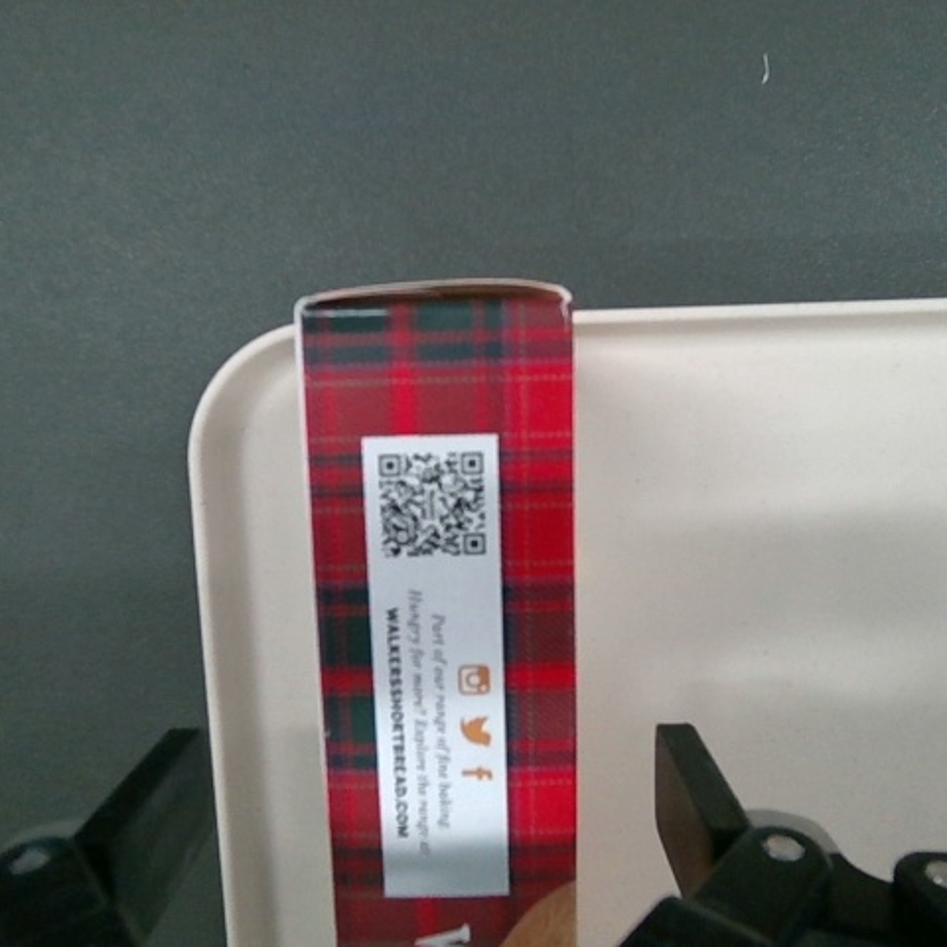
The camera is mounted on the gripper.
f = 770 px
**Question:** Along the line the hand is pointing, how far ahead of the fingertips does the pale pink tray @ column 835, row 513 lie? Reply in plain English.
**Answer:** Ignoring sideways offset, the pale pink tray @ column 835, row 513 is ahead of the fingertips along the gripper's axis by 4.2 cm.

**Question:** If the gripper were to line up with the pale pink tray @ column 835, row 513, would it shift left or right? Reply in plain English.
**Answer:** For alignment with the pale pink tray @ column 835, row 513, the direction of travel is right.

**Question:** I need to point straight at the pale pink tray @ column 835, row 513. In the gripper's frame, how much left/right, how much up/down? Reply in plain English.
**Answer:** The alignment correction needed for the pale pink tray @ column 835, row 513 in the end effector's frame is 10.4 cm to the right and 3.8 cm up.

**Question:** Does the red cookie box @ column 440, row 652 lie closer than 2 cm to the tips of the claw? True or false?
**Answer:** False

